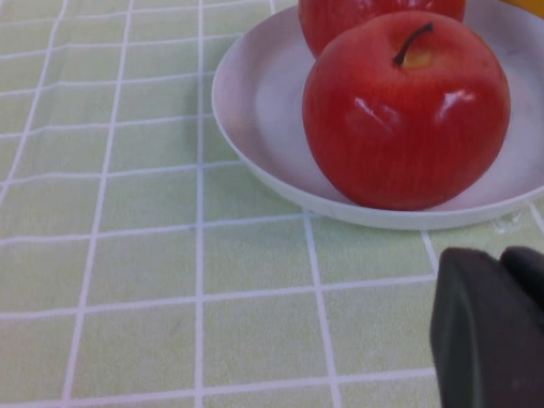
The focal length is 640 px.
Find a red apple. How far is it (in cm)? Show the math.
Pixel: (407, 105)
Opposite edges: (313, 157), (498, 64)
Apparent size = sqrt((498 - 313)**2 + (157 - 64)**2) = 207 px
Actual size ~ 7.8 cm
Distance from the camera = focal length * actual size / apparent size = 640 * 7.8 / 207 = 24.1 cm
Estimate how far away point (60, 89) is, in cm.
37.7
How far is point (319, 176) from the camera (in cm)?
29.8
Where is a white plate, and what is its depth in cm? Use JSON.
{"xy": [259, 80], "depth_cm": 35.4}
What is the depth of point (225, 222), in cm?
28.6
